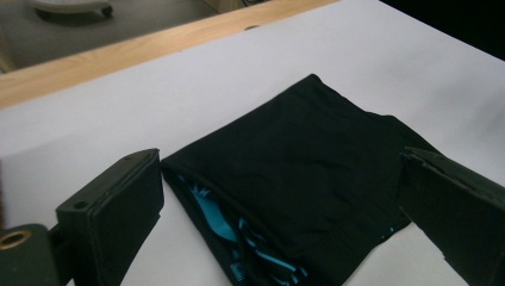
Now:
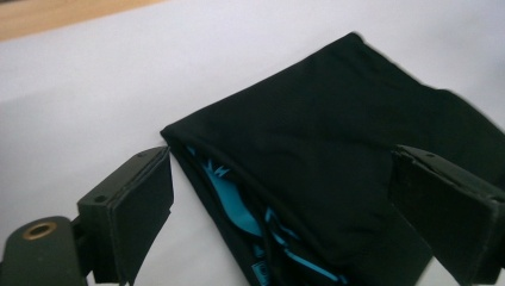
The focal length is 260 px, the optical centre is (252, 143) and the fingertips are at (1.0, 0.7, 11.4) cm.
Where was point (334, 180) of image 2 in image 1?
[294, 194]
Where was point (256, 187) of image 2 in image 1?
[230, 203]
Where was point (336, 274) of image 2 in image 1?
[295, 266]
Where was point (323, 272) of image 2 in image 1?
[284, 264]
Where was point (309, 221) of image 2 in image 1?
[273, 226]
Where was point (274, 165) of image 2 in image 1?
[246, 185]
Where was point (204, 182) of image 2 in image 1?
[192, 203]
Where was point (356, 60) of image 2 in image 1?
[315, 96]
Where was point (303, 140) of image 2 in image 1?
[270, 163]
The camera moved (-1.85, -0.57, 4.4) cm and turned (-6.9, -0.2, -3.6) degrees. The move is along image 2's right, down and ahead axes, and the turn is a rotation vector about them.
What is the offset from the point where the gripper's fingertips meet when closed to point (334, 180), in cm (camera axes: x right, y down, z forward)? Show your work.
Same point in image 1: (294, 194)
Lens distortion: small
Corrected for the turn = (294, 194) rotated by (6.9, 0.2, 3.6) degrees = (292, 165)
Parallax in x = 292 - 334 = -42 px
Pixels from centre = 292 - 252 = 40 px
Depth = (focal length × move right - pixels from centre × move ahead) / parallax = (260 × (-1.85) - 40 × 4.4) / (-42) = (-481 - 176) / (-42) = -657 / (-42) = 15.6 cm
Right of the camera = (x - centre x) × depth / focal length = (334 - 252) × 15.6 / 260 = 4.9 cm
Down from the camera = (y - centre y) × depth / focal length = (180 - 143) × 15.6 / 260 = 2.2 cm
Offset = (right, down, depth) - fingertips = (4.9, 2.2, 15.6) - (1.0, 0.7, 11.4) = (3.9, 1.5, 4.2) cm
Is that point where the fingertips would close? no
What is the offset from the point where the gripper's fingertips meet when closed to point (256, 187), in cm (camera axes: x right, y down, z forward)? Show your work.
Same point in image 1: (230, 203)
Lens distortion: small
Corrected for the turn = (230, 203) rotated by (6.9, 0.2, 3.6) degrees = (229, 169)
Parallax in x = 229 - 256 = -27 px
Pixels from centre = 229 - 252 = -23 px
Depth = (focal length × move right - pixels from centre × move ahead) / parallax = (260 × (-1.85) - (-23) × 4.4) / (-27) = (-481 - (-101.2)) / (-27) = -379.8 / (-27) = 14.1 cm
Right of the camera = (x - centre x) × depth / focal length = (256 - 252) × 14.1 / 260 = 0.2 cm
Down from the camera = (y - centre y) × depth / focal length = (187 - 143) × 14.1 / 260 = 2.4 cm
Offset = (right, down, depth) - fingertips = (0.2, 2.4, 14.1) - (1.0, 0.7, 11.4) = (-0.8, 1.7, 2.7) cm
Is that point where the fingertips would close? no
